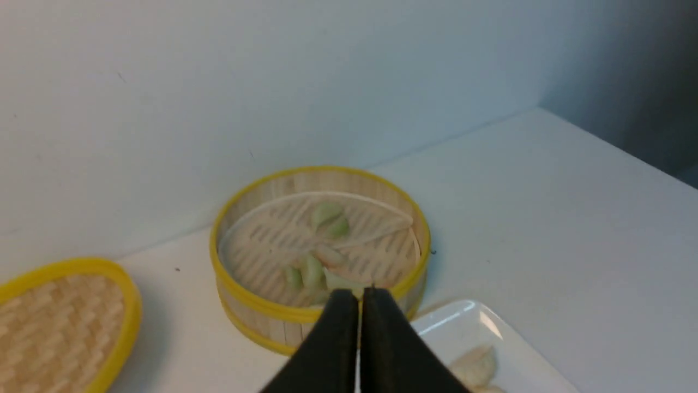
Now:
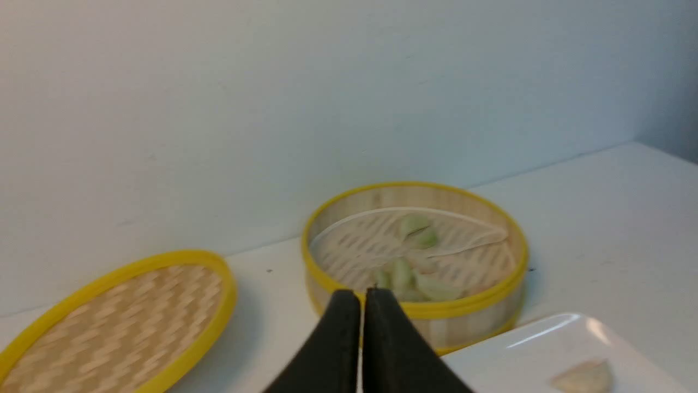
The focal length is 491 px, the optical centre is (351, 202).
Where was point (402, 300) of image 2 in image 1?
[313, 301]
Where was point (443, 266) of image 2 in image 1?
[353, 258]
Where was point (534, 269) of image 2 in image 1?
[436, 252]
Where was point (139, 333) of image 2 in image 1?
[39, 355]
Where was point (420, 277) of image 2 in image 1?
[329, 274]
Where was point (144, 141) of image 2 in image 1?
[21, 147]
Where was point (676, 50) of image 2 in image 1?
[574, 20]
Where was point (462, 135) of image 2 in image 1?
[371, 115]
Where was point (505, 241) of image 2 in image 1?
[411, 227]
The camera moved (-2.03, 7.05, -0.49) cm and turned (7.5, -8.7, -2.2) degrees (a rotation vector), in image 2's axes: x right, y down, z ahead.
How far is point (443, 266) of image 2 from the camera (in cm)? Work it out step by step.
Match in image 1: (353, 258)
Lens distortion: small
With the camera's turn undone = (353, 258) rotated by (-7.5, 8.7, 2.2) degrees = (426, 327)
Parallax in y = 327 − 266 = 61 px
Pixels from centre = 327 − 202 = 125 px
Depth = (focal length × move down − pixels from centre × move ahead) ÷ parallax = (491 × 7.05 − 125 × (-0.49)) ÷ 61 = (3461.55 − (-61.25)) ÷ 61 = 3522.8 ÷ 61 = 57.8 cm
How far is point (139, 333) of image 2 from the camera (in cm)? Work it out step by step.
Match in image 1: (39, 355)
Lens distortion: small
With the camera's turn undone = (39, 355) rotated by (-7.5, 8.7, 2.2) degrees = (117, 402)
Parallax in y = 402 − 333 = 69 px
Pixels from centre = 402 − 202 = 200 px
Depth = (focal length × move down − pixels from centre × move ahead) ÷ parallax = (491 × 7.05 − 200 × (-0.49)) ÷ 69 = (3461.55 − (-98)) ÷ 69 = 3559.55 ÷ 69 = 51.6 cm
